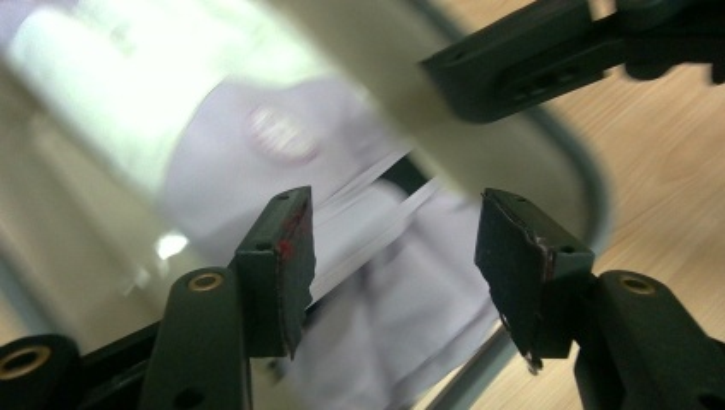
Kindly provide the distance between the surface at (55,202) and the surface at (26,381). In mm, please.
=> About 188 mm
Which has the lower depth value, the surface at (306,212) or the surface at (335,231)?
=> The surface at (306,212)
Work out how far the surface at (669,229) is from the camera's viewpoint. In mm, please.
=> About 248 mm
What's the camera depth reading for the surface at (26,381) in mm?
=> About 49 mm
camera to the surface at (55,202) distance pls
In mm, please.
=> About 194 mm
how far away is the surface at (171,265) from the camera in this shot
In mm, please.
=> About 197 mm
Could you work out the distance between the surface at (335,231) and the surface at (47,134) in mm?
=> About 193 mm
Would the surface at (47,134) be more than 400 mm from the camera in this shot?
=> No
